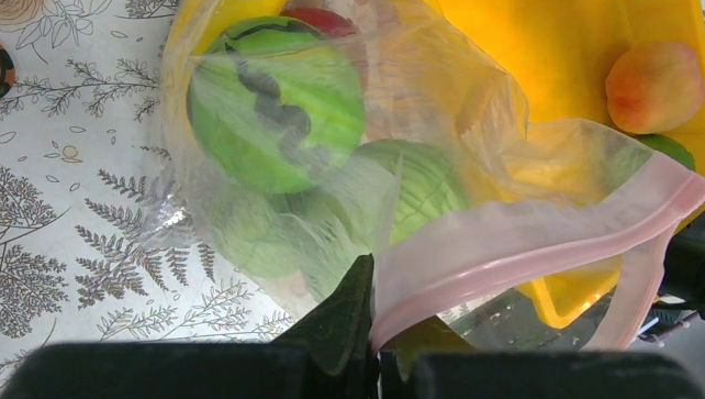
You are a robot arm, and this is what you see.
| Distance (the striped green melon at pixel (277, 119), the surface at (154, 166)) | 0.131 meters |
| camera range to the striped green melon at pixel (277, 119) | 0.221 meters |
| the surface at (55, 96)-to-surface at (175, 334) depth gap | 0.047 meters |
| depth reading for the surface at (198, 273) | 0.333 meters |
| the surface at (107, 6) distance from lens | 0.289 meters |
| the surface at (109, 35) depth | 0.292 meters |
